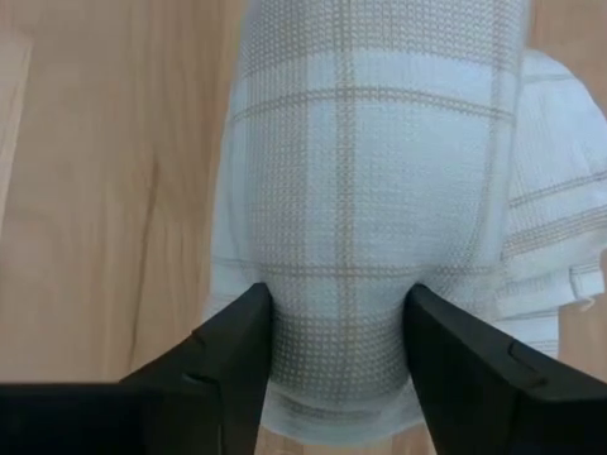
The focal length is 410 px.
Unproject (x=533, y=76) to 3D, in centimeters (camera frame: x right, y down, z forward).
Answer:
(8.6, -5.6, 15.2)

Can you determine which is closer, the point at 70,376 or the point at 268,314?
the point at 268,314

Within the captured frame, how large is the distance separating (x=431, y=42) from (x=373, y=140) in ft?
0.094

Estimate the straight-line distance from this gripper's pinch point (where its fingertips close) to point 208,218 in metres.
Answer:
0.084

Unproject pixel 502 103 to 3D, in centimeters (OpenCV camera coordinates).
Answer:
(5.2, -3.2, 10.6)

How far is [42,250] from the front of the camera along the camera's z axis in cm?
17.7

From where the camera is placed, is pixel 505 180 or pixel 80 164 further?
pixel 80 164

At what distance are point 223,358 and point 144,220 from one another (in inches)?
4.93

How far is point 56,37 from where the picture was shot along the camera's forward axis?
0.194m

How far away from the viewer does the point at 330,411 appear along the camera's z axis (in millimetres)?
94

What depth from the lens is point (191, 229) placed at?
173 millimetres

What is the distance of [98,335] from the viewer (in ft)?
0.554

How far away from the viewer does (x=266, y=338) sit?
8.8 centimetres

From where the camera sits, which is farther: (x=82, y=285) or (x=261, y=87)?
(x=82, y=285)

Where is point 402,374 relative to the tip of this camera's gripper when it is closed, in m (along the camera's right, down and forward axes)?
(0.013, 0.016, -0.012)

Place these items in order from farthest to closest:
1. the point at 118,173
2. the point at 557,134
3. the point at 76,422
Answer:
the point at 118,173
the point at 557,134
the point at 76,422

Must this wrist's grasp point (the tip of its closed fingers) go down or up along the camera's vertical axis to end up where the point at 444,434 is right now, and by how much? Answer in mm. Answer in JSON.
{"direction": "down", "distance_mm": 22}

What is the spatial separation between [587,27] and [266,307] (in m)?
0.183

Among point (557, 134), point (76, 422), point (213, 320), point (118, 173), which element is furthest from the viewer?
point (118, 173)

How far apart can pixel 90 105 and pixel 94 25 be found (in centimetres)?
4.1

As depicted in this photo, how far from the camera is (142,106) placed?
184 mm

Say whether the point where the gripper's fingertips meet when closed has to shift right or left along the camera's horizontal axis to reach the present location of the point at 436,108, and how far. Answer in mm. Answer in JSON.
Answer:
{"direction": "right", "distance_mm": 21}

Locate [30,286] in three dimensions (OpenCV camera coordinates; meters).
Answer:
(-0.117, 0.025, 0.175)

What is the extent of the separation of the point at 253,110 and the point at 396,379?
75mm

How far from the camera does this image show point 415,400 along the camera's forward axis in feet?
0.329

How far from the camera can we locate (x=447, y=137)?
0.098m

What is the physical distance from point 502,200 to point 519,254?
0.045 metres
